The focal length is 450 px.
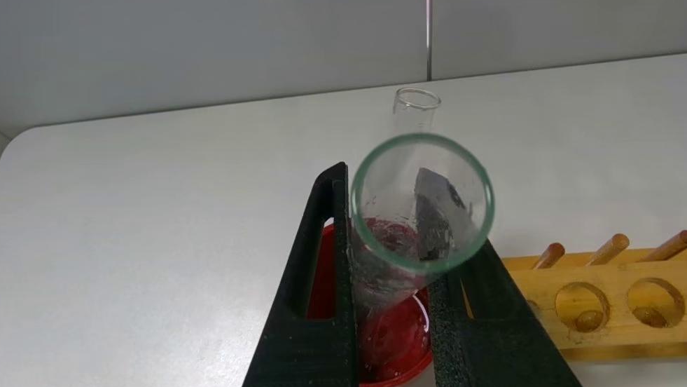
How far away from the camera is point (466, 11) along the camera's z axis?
0.312 meters

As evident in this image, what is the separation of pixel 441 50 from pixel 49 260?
0.354 metres

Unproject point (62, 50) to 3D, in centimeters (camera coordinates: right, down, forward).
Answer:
(-21.6, -11.0, 34.5)

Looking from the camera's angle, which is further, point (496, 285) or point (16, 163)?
point (16, 163)

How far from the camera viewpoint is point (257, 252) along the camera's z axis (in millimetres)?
334

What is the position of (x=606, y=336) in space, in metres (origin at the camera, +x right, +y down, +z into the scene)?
(0.112, 0.061, 0.191)

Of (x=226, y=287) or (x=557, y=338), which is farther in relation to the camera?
(x=226, y=287)

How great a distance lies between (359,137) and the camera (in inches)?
14.28

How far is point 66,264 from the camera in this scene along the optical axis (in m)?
0.359

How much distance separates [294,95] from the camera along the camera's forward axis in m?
0.393

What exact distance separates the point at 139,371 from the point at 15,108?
0.273 meters

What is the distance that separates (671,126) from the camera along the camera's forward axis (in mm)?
322

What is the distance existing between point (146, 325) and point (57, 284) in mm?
91

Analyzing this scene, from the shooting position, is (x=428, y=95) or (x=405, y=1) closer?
(x=405, y=1)

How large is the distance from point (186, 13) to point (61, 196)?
20.1cm

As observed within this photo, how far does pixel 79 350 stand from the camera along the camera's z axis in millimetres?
326

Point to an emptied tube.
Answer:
[414, 226]

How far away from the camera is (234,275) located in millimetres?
329
